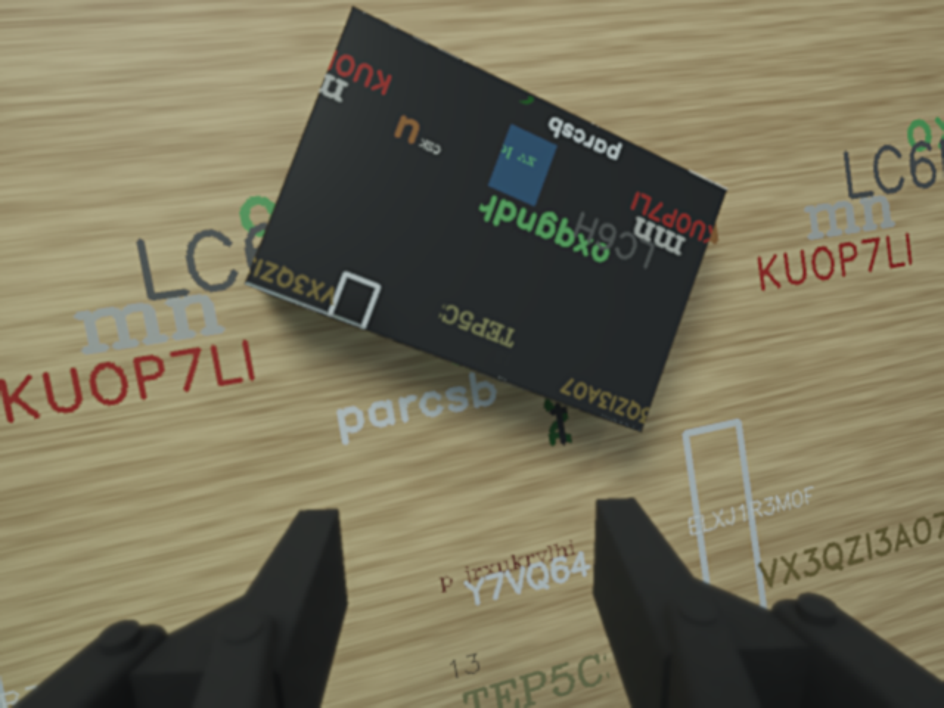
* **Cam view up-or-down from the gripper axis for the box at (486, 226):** Up
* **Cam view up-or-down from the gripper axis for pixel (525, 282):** Up
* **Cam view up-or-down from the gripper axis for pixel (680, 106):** Up
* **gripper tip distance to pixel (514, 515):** 5 in
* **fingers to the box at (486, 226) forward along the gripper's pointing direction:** 4 in
